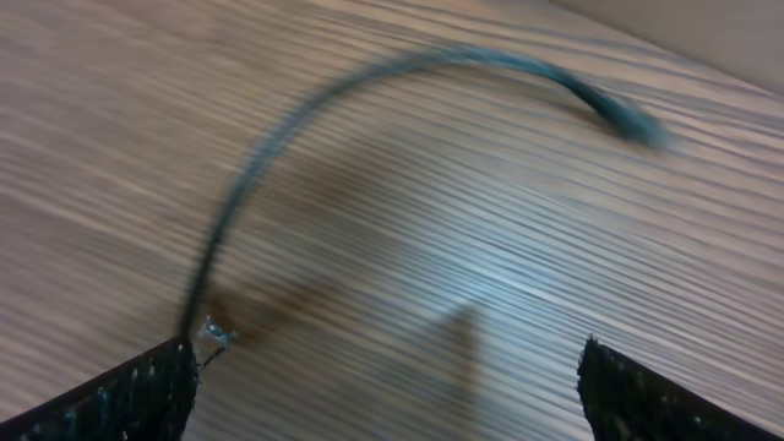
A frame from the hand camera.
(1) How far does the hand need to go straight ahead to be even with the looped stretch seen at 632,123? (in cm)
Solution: About 10.1 cm
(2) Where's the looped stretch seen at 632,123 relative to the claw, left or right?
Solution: Right
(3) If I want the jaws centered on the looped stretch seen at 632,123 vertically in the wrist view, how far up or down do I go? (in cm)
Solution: Up 3.5 cm
